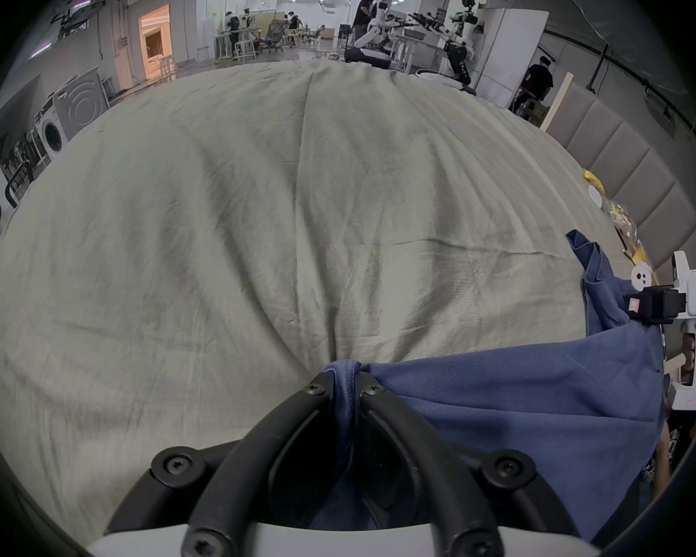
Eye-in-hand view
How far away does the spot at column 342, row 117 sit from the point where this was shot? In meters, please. Approx. 0.219 m.
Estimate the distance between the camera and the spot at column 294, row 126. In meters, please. Approx. 0.193 m.
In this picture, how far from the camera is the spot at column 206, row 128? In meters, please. Approx. 0.183 m.
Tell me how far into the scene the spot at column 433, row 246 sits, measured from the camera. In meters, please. Approx. 0.138 m.
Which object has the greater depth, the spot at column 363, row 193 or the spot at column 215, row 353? The spot at column 363, row 193.
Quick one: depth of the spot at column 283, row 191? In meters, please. Approx. 0.142 m.
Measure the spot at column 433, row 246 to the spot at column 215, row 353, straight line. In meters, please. Approx. 0.138 m.
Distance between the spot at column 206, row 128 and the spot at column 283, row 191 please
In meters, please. Approx. 0.162 m.
